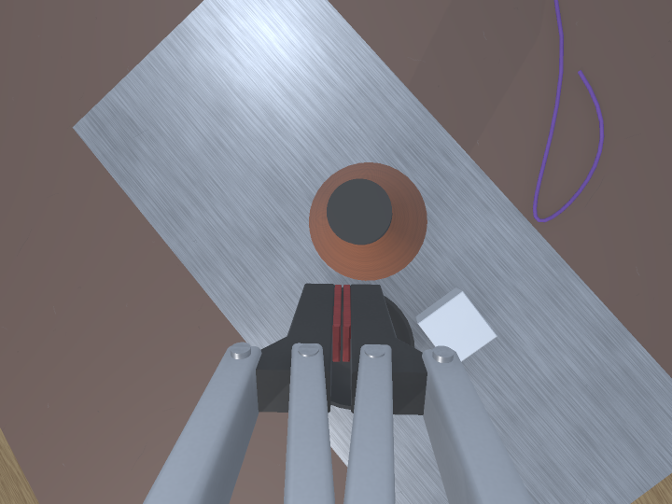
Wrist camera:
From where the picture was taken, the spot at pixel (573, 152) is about 38.5 cm away.
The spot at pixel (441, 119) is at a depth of 40.0 cm.
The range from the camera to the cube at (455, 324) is 35.4 cm.
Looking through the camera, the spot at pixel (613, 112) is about 38.2 cm away.
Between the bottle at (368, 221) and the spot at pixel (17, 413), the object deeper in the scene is the spot at pixel (17, 413).
